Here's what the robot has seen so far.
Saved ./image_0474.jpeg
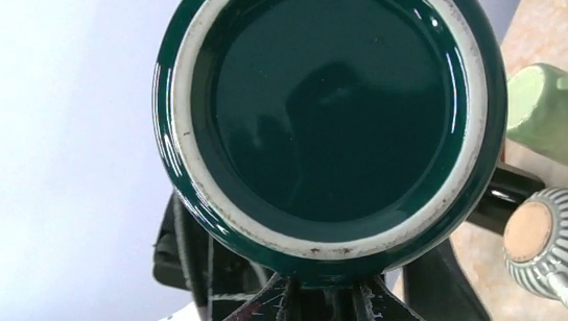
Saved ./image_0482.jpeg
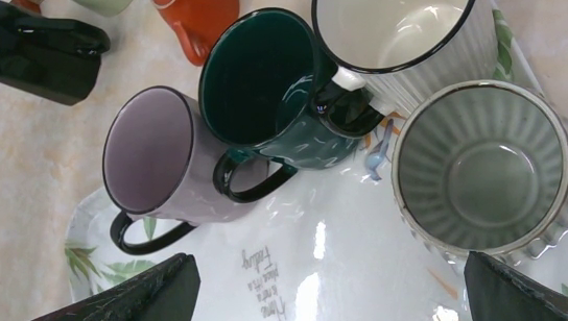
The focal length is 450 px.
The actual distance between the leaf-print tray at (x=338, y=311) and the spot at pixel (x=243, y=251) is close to 9.5 centimetres.
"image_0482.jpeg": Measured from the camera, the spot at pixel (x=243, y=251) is 36.7 centimetres away.
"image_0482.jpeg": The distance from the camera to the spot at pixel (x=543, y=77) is 27.2 centimetres.
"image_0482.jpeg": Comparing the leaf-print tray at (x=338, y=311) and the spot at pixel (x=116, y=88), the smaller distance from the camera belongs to the leaf-print tray at (x=338, y=311).
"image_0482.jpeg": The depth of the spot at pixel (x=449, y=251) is 20.9 centimetres.
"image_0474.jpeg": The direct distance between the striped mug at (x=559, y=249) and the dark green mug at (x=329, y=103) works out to 33.6 centimetres.
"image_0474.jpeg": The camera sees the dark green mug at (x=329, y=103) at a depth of 10.0 centimetres.
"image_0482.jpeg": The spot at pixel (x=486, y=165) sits 27.6 centimetres from the camera.
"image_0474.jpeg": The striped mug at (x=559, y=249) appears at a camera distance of 34.2 centimetres.
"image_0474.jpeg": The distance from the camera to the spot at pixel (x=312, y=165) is 10.1 centimetres.
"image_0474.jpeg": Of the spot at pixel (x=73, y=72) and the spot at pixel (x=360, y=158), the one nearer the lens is the spot at pixel (x=360, y=158).
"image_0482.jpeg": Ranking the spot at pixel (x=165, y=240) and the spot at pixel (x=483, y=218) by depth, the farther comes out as the spot at pixel (x=165, y=240).
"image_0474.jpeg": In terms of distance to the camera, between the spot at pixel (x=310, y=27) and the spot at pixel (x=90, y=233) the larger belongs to the spot at pixel (x=90, y=233).
